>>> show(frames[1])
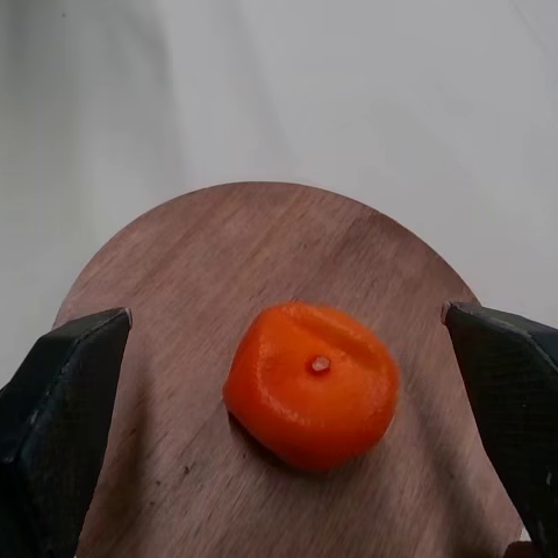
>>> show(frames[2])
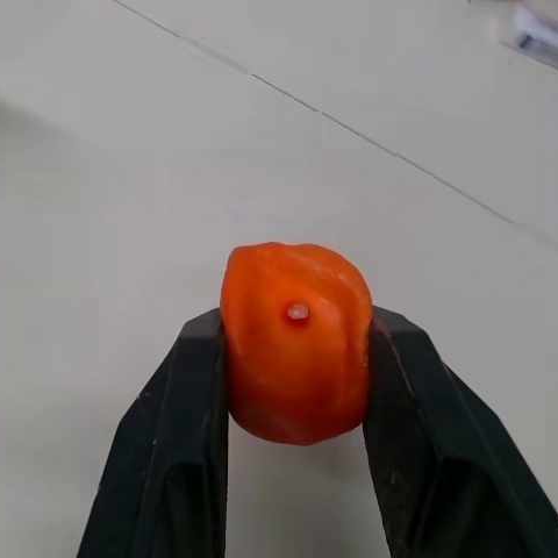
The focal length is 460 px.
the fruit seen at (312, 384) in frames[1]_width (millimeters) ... 38
